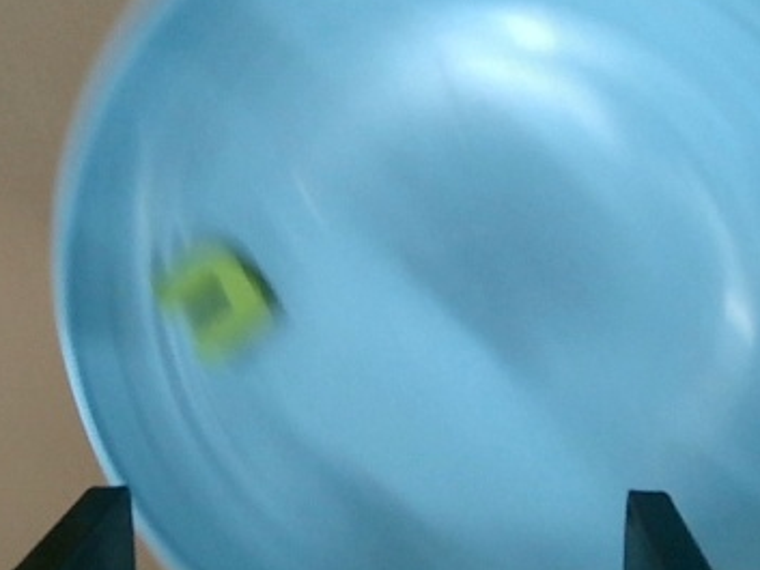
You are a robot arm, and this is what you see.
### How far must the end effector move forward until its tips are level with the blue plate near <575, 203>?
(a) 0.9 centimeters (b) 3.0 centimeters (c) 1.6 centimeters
(b) 3.0 centimeters

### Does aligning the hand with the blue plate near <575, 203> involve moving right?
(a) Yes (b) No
(a) Yes

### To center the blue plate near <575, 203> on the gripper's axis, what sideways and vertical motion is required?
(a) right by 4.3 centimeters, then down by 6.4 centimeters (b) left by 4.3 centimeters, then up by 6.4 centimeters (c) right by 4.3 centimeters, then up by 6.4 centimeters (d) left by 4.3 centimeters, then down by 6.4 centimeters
(c) right by 4.3 centimeters, then up by 6.4 centimeters

